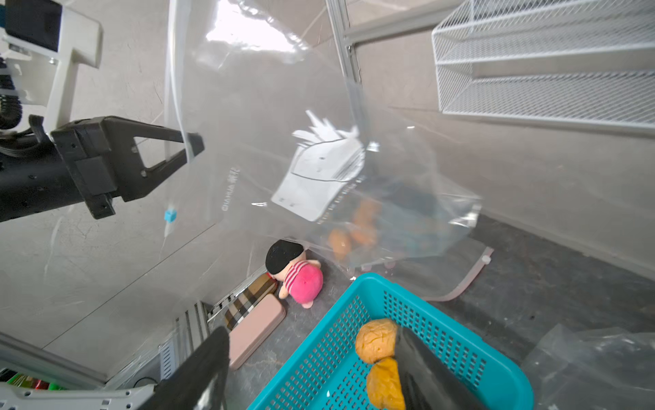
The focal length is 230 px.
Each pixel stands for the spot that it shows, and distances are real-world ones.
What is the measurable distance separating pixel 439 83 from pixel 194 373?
0.48 meters

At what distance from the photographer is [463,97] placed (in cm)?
41.5

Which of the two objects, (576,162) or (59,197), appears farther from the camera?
(576,162)

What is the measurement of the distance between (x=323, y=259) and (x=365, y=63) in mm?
536

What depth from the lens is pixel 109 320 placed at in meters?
0.59

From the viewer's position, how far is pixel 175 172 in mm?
250

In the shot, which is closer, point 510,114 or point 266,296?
point 510,114

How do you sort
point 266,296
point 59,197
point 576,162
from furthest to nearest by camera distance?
point 266,296 > point 576,162 > point 59,197

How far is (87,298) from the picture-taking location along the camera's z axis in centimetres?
54.8

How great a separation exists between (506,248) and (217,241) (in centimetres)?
71.7

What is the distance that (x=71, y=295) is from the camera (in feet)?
1.74

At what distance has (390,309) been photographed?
0.44m

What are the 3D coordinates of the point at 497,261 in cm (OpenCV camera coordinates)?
(38.3, 11.0, 48.0)

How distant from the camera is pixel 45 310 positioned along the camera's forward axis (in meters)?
0.51

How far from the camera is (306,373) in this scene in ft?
1.30

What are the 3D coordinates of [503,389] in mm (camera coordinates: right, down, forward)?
(237, 216, 289)

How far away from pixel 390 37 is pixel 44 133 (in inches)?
25.01
